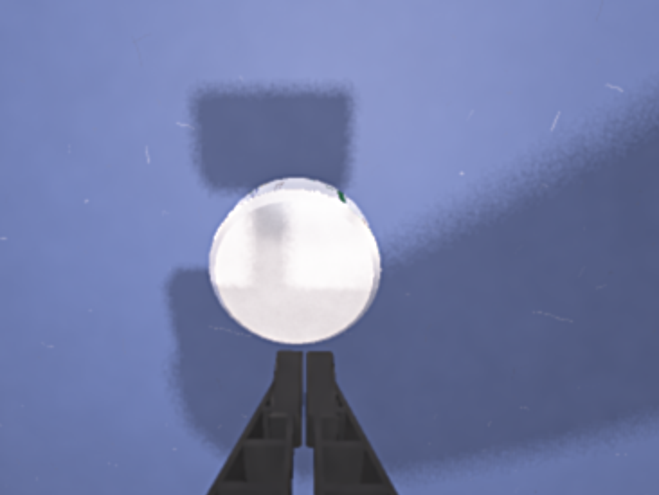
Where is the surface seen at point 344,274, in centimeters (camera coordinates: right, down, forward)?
(0.6, 1.4, 16.7)

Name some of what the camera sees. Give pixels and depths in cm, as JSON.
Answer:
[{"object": "can", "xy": [296, 261], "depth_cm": 16.4}]

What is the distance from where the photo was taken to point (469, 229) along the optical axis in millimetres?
199

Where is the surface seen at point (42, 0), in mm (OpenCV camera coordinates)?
(-127, -108, 151)

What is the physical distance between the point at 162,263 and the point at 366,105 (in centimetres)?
14.3

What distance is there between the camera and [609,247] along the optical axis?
20.6 cm

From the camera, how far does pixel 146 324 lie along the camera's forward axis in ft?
0.702

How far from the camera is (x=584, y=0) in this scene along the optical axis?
0.536ft

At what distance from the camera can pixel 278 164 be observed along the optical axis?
0.181 metres

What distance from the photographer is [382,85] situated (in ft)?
0.560

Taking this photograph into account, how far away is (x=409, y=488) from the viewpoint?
0.282 meters

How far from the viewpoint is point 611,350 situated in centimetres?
23.3
